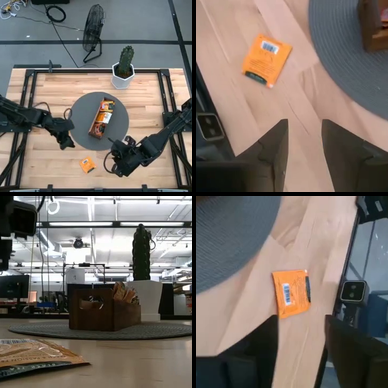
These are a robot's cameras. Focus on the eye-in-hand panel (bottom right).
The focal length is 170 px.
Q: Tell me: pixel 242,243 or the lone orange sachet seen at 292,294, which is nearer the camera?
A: pixel 242,243
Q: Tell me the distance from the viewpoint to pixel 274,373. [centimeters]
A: 23
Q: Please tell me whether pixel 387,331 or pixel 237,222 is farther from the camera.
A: pixel 387,331
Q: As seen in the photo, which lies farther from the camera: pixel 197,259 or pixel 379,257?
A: pixel 379,257
